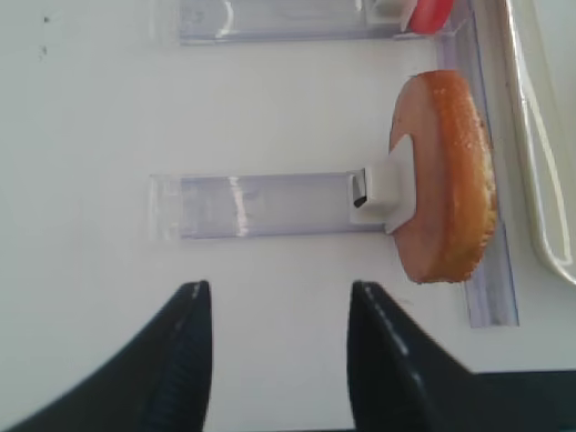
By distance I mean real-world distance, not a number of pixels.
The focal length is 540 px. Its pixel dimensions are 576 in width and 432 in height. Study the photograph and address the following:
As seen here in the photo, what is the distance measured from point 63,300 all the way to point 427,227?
0.612ft

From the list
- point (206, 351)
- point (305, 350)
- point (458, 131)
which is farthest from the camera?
point (305, 350)

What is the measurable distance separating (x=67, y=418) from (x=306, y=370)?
223 millimetres

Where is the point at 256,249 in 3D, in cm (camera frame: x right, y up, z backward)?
(-1.7, -1.8, -29.2)

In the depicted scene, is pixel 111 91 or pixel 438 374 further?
pixel 111 91

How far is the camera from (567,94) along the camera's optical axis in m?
0.314

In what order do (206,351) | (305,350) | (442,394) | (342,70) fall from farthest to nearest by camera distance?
(342,70)
(305,350)
(206,351)
(442,394)

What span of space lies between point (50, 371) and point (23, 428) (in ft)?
0.769

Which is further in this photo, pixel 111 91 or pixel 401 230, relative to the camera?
pixel 111 91

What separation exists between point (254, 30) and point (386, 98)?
0.087m

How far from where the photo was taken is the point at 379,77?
31.2 cm

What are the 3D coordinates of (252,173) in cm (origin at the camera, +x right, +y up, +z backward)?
(-2.0, 2.3, -29.8)

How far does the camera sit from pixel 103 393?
0.075m

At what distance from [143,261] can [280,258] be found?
0.236ft

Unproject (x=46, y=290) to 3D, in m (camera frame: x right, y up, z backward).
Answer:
(-0.125, -0.038, -0.284)

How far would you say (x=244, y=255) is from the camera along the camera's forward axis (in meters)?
0.291

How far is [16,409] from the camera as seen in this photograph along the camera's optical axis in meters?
0.274

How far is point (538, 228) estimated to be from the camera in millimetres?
285

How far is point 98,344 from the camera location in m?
0.280

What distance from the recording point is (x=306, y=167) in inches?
11.83

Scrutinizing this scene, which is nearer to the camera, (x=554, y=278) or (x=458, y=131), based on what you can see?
(x=458, y=131)

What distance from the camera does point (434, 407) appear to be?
0.074 m

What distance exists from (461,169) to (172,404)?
151 millimetres
